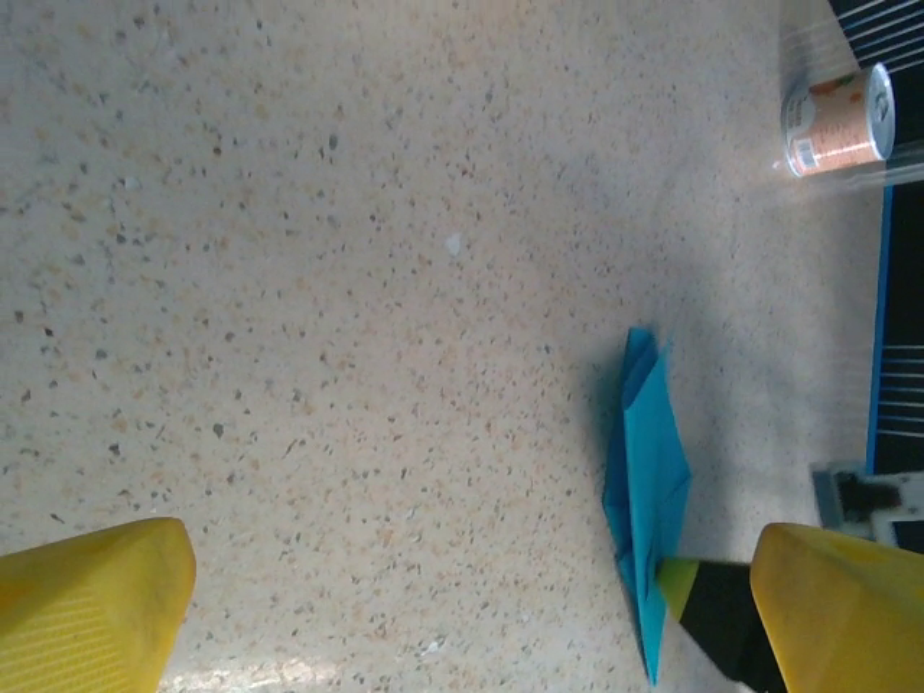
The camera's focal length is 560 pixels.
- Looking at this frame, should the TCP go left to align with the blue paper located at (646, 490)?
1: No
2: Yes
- 1
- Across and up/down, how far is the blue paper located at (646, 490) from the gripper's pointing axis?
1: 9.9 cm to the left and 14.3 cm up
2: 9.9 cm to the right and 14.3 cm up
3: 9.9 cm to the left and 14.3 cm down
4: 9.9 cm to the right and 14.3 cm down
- 4
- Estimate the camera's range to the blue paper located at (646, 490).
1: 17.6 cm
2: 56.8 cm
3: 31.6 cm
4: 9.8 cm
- 3
